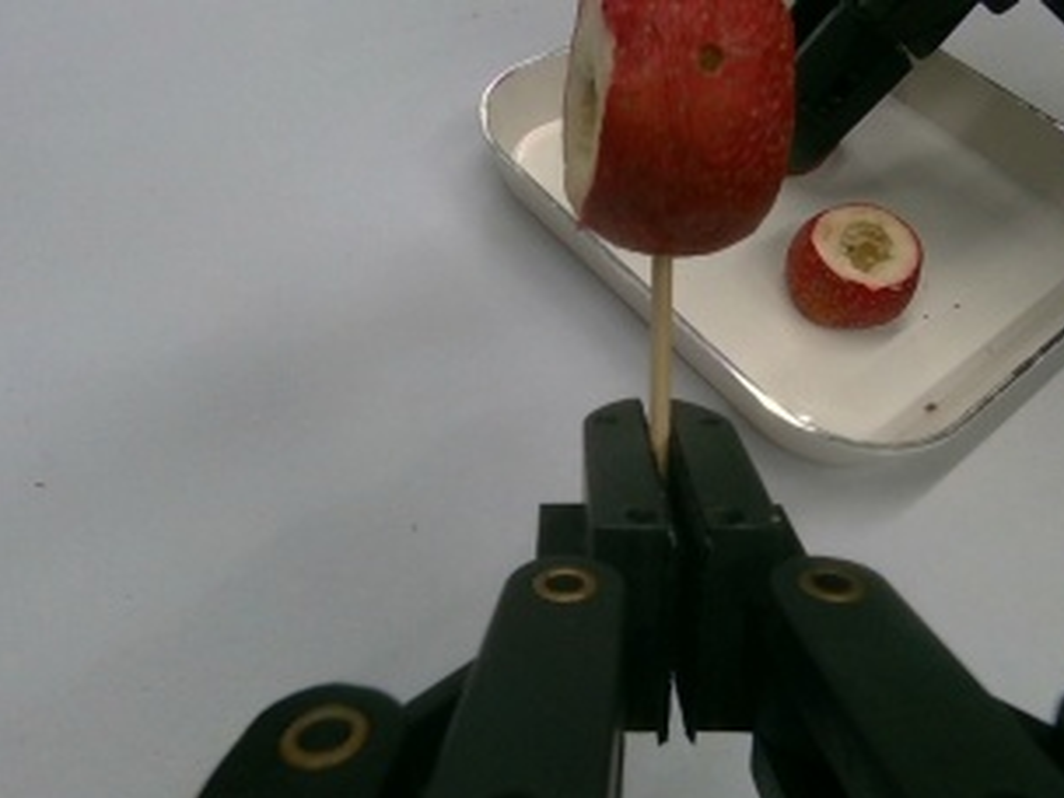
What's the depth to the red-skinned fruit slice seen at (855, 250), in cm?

18.3

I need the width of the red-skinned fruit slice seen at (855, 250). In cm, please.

3.0

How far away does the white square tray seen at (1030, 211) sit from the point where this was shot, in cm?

22.6

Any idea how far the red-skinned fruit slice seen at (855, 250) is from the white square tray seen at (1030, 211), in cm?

8.4

